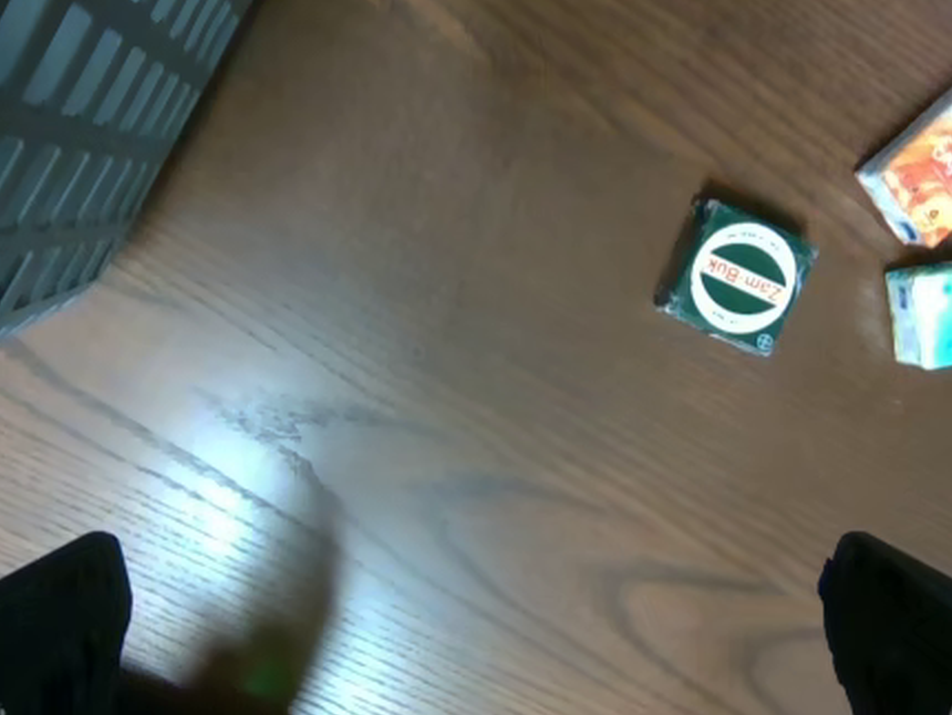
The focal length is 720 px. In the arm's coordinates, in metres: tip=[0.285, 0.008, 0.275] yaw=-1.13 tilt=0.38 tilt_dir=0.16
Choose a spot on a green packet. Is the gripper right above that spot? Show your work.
Green packet: pixel (733, 286)
Going straight down, the gripper lands at: (408, 337)
Error right in the picture: about 0.163 m
Error up in the picture: about 0.029 m
Picture right, in the arm's axes = (cos(yaw), sin(yaw)) = (cos(-1.13), sin(-1.13)) = (0.427, -0.904)
Picture up, in the arm's axes = (-sin(yaw), cos(yaw)) = (0.904, 0.427)
Move = error right * picture right + error up * picture up = 0.163 * (0.427, -0.904) + 0.029 * (0.904, 0.427) = (0.096, -0.135) m
Target = tip + move = (0.285, 0.008) + (0.096, -0.135) = (0.381, -0.127) m
Length of the move = sqrt(0.096^2 + (-0.135)^2) = 0.166 m
Lined up (within 0.02 m)? 0.166 >= 0.02, so no
